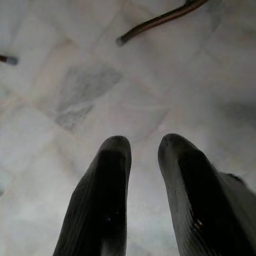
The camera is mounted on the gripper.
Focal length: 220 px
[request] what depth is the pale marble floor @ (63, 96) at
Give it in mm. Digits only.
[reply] 718
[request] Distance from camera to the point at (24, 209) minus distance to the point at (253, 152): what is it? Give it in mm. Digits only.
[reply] 124
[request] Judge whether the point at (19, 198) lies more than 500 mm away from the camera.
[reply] Yes.
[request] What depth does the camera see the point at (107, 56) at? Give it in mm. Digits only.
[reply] 697
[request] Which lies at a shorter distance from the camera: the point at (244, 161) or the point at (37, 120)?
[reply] point at (244, 161)
